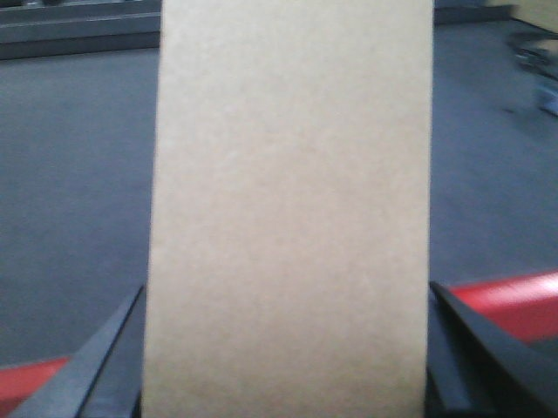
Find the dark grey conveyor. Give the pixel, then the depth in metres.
(79, 174), 0.689m

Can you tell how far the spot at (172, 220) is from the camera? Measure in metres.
0.082m.

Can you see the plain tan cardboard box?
Yes.

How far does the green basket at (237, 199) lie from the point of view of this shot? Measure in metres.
No green basket in view, so I can't say.

